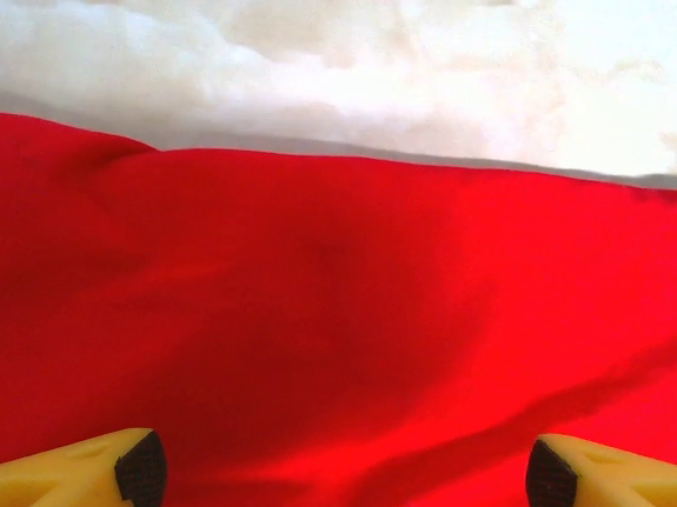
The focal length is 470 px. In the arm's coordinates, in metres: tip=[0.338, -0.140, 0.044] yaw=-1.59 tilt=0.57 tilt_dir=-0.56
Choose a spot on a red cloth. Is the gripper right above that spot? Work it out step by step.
Red cloth: pixel (347, 340)
Going straight down, the gripper lands at: (317, 426)
Offset right in the picture ≈ 0.008 m
Offset up in the picture ≈ 0.021 m
Picture right, in the arm's axes = (cos(yaw), sin(yaw)) = (cos(-1.59), sin(-1.59)) = (-0.019, -1.000)
Picture up, in the arm's axes = (-sin(yaw), cos(yaw)) = (1.000, -0.019)
Move = offset right * picture right + offset up * picture up = 0.008 * (-0.019, -1.000) + 0.021 * (1.000, -0.019) = (0.021, -0.008) m
Target = tip + move = (0.338, -0.140) + (0.021, -0.008) = (0.359, -0.148) m
Length of the move = sqrt(0.021^2 + (-0.008)^2) = 0.022 m
Lined up (within 0.02 m)? 0.022 >= 0.02, so no
